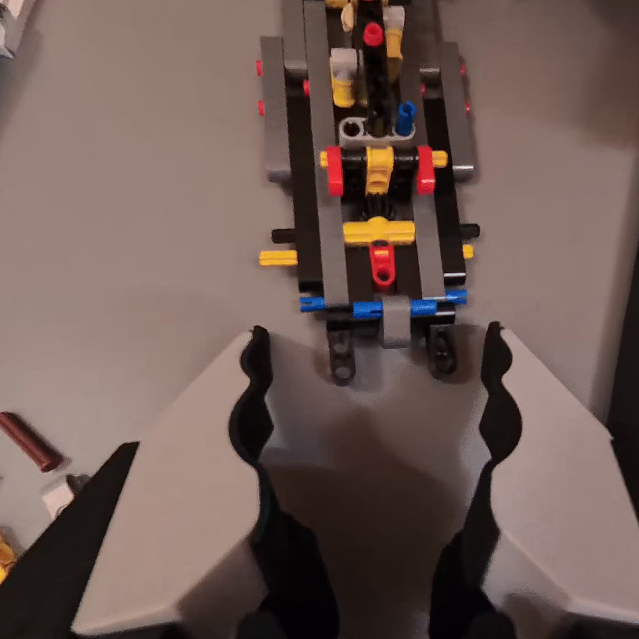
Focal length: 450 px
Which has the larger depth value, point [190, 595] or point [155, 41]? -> point [155, 41]
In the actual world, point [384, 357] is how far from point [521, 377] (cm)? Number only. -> 5.5
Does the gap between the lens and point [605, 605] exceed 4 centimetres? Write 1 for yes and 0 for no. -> 1
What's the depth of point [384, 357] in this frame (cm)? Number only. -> 15.0
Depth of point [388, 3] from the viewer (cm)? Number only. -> 18.1
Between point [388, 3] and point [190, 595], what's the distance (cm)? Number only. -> 19.9
